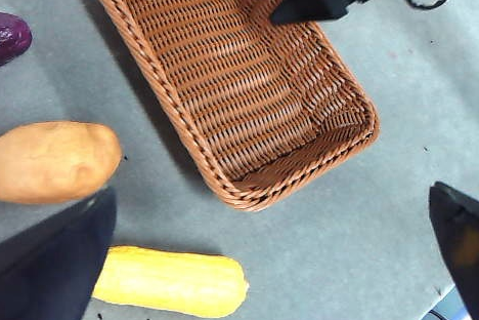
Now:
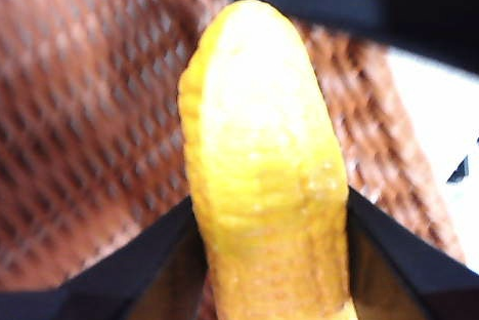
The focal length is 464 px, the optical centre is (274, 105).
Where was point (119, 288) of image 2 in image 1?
on the gripper
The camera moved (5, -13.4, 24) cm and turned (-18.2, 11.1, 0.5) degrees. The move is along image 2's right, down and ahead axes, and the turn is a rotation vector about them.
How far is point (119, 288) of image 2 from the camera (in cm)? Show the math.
Same point in image 1: it moves with the camera, so can't triangulate
Depth by eye ~ 10.9 cm
